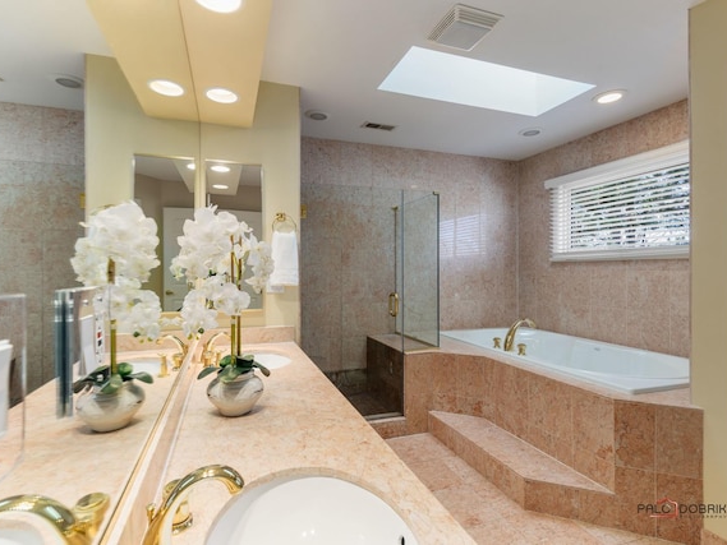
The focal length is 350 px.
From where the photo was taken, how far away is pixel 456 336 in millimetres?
3525

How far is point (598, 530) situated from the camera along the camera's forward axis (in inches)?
71.4

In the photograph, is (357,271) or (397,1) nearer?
(397,1)

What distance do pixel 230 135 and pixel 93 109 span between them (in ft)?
4.86

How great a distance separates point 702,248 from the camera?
5.60 feet

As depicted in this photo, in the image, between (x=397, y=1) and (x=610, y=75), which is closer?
(x=397, y=1)

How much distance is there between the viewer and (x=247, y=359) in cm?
112

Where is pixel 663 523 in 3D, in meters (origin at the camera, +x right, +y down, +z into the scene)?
(1.47, 1.24, 1.77)

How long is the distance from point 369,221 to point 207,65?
6.40 ft

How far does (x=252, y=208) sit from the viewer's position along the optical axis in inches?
84.1

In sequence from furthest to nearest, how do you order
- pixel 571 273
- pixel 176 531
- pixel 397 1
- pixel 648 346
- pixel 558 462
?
pixel 571 273, pixel 648 346, pixel 558 462, pixel 397 1, pixel 176 531

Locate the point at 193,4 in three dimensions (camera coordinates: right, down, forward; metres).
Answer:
(-0.64, -1.00, 1.28)

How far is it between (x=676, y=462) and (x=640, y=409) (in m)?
0.27

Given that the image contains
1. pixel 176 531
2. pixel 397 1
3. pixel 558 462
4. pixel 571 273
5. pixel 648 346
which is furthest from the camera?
pixel 571 273

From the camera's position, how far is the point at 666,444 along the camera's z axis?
5.80ft

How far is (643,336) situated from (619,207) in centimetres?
109

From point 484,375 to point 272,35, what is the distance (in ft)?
8.62

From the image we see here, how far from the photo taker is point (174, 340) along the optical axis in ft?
3.88

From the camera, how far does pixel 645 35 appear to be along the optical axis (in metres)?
1.93

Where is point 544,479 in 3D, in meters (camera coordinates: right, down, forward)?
(0.99, 1.13, 1.95)

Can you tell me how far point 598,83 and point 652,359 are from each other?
2027 mm

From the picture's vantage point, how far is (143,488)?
0.59 metres

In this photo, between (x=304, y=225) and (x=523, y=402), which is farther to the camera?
(x=304, y=225)
